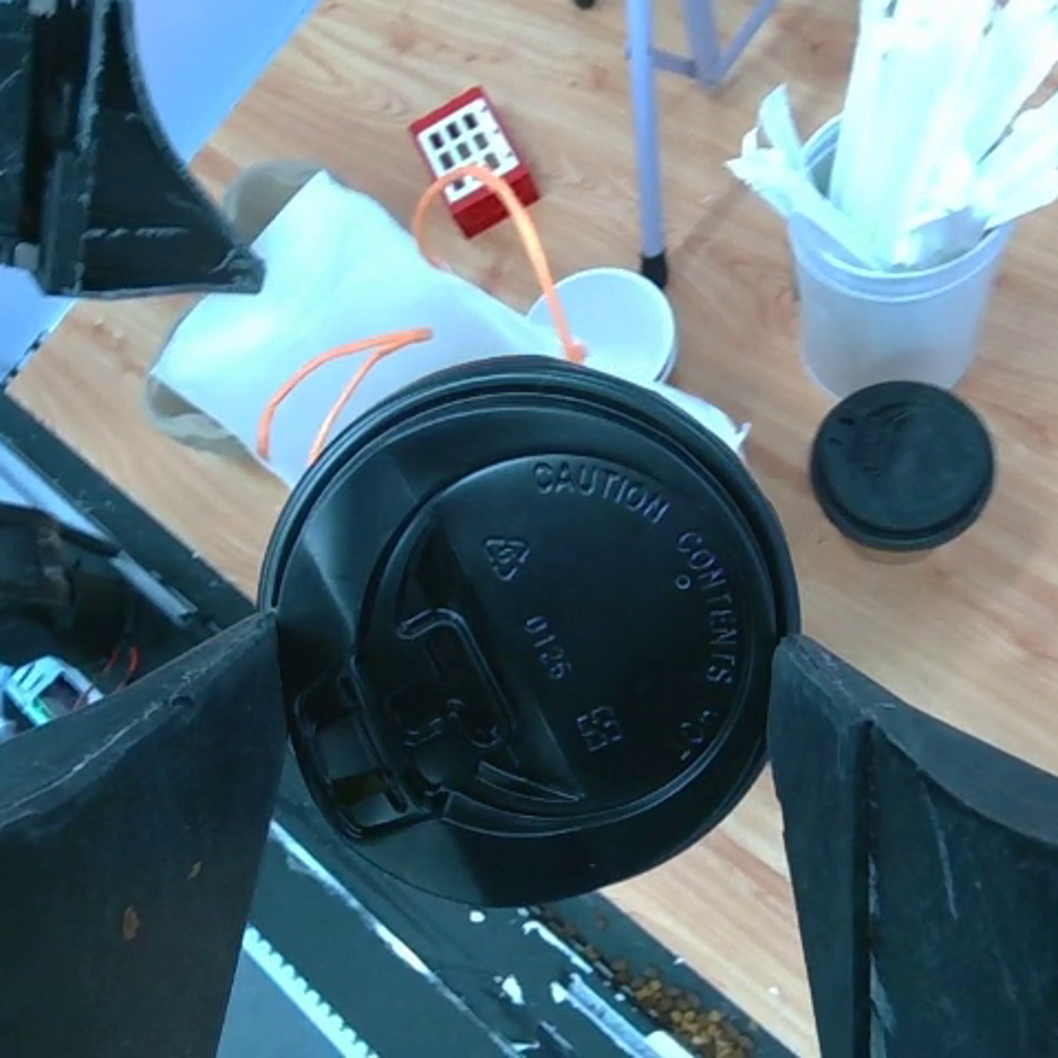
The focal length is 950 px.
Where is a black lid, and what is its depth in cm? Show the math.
Location: (525, 589)
Edges: (477, 366), (594, 889)
Span in pixels = sqrt((594 - 477)**2 + (889 - 366)**2) = 536 px
Real span ~ 8.1 cm
Depth = focal length * real span / span in pixels = 950 * 8.1 / 536 = 14.4 cm
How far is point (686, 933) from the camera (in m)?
0.520
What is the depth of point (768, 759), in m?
0.146
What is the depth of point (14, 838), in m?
0.074
